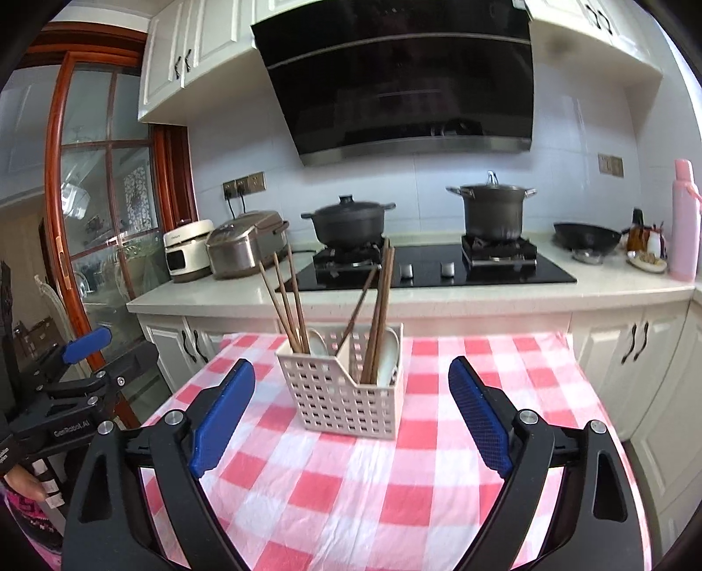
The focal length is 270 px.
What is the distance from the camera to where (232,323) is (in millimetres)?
724

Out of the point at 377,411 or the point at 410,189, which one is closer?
the point at 377,411

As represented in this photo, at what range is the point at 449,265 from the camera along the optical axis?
61.8 cm

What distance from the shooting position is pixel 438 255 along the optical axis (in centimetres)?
84.3

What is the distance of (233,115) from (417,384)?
140.4 cm

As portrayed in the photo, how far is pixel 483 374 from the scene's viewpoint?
1.415ft

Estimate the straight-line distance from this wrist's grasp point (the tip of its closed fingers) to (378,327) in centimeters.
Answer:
22.0

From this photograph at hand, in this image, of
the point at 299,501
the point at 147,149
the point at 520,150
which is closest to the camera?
the point at 299,501

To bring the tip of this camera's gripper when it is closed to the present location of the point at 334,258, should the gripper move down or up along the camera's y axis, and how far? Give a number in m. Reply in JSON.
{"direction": "up", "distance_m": 0.134}

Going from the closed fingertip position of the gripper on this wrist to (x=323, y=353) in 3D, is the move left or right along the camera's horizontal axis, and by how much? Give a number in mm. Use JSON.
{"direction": "left", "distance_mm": 45}

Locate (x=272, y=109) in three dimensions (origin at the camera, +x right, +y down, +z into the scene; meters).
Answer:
(-0.370, -0.837, 1.014)

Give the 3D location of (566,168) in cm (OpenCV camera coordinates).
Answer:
(91.5, -52.4, 80.1)

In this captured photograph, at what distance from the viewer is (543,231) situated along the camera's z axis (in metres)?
0.935

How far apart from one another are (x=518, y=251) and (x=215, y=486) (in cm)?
86.1

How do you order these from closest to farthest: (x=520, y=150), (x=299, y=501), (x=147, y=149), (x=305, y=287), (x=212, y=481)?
1. (x=299, y=501)
2. (x=212, y=481)
3. (x=305, y=287)
4. (x=520, y=150)
5. (x=147, y=149)

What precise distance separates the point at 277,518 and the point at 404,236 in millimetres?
1031

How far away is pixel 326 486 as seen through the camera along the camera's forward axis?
10.79 inches

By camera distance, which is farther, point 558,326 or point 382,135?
point 382,135

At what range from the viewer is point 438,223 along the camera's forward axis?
3.446ft

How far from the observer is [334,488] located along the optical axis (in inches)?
10.64

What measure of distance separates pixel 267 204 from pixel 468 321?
1.041 metres

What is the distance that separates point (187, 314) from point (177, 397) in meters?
0.368

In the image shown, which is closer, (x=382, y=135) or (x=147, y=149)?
(x=382, y=135)

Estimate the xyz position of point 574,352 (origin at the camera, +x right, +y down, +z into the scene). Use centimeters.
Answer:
(57.3, 15.9, 51.2)

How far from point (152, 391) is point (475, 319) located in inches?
82.02

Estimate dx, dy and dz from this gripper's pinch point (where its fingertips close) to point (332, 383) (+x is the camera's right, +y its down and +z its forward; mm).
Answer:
(-25, 77, 187)

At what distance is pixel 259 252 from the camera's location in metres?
0.937
